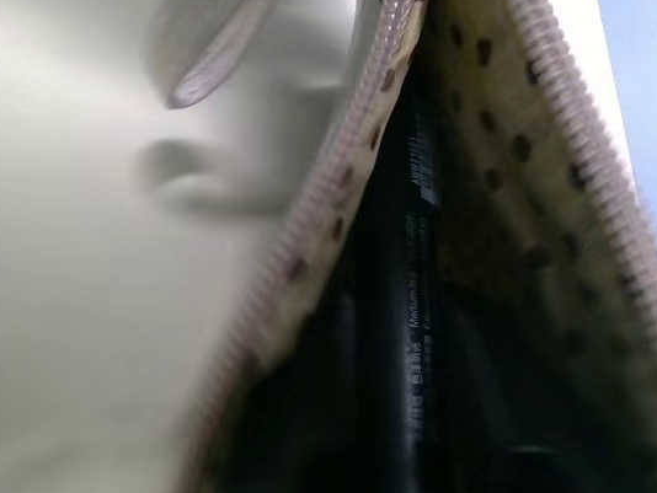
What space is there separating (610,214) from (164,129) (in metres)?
0.113

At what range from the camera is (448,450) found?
67 mm

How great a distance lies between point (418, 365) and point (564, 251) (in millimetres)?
27

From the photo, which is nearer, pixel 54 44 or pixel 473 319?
pixel 473 319

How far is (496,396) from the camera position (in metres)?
0.059

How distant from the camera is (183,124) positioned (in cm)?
13.8

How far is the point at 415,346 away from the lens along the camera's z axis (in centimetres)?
7.2

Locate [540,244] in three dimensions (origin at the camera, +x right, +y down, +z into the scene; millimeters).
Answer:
(32, 0, 72)

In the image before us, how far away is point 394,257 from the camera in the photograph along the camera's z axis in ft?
0.259

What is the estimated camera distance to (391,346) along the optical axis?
0.236ft

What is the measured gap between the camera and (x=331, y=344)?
2.61 inches

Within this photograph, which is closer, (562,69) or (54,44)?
(562,69)

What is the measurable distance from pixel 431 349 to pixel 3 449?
0.306 feet

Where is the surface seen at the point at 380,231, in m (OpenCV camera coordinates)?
(0.009, -0.002, 0.082)

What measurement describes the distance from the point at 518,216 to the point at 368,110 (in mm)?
29

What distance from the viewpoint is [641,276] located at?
0.058 m

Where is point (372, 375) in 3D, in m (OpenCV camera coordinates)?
(0.006, 0.019, 0.071)

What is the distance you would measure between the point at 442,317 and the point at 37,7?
0.394 feet

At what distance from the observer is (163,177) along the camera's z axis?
0.132m
